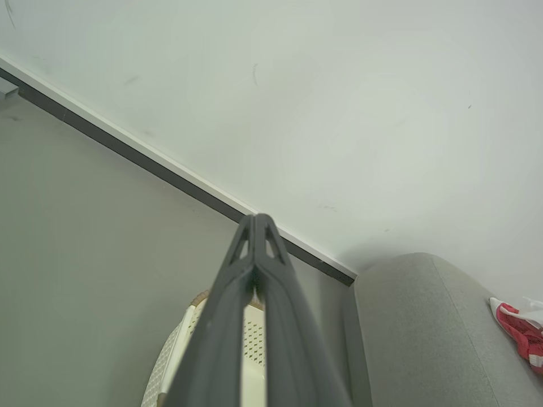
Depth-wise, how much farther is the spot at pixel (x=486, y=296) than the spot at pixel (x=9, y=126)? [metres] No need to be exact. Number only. 0.13
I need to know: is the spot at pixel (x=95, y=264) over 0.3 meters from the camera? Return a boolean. true
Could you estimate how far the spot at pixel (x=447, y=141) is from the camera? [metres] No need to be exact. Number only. 0.65
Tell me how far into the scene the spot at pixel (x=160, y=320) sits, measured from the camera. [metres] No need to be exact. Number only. 0.50
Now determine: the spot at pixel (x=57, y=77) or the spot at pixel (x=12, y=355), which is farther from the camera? spot at pixel (x=57, y=77)
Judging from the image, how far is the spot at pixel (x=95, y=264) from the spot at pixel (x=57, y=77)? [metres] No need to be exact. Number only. 0.43
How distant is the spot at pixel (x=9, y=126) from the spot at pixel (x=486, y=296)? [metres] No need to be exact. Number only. 1.14
